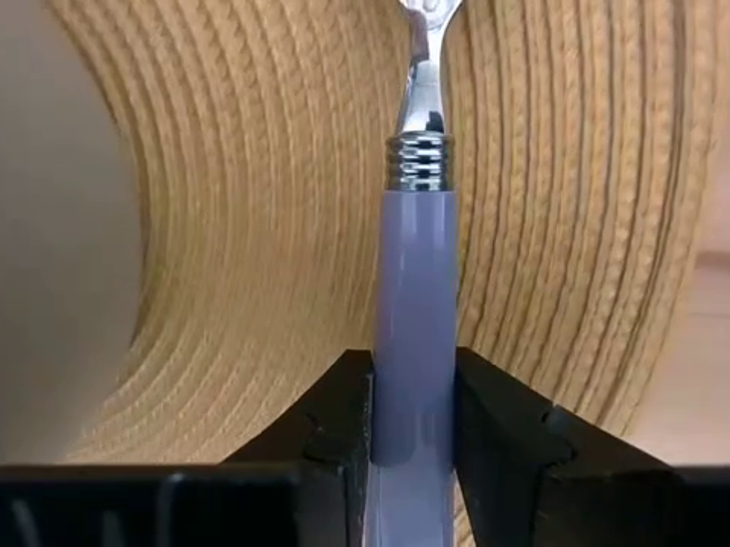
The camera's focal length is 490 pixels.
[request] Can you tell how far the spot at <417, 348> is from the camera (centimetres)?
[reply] Somewhere near 8.8 centimetres.
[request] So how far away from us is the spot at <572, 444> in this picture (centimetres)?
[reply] Approximately 6.3 centimetres.
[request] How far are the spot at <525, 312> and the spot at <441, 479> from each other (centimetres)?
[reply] Close to 4.4 centimetres.
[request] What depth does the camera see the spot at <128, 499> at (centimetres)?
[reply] I'd estimate 3.5 centimetres.
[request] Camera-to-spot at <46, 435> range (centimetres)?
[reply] Looks like 7.5 centimetres.
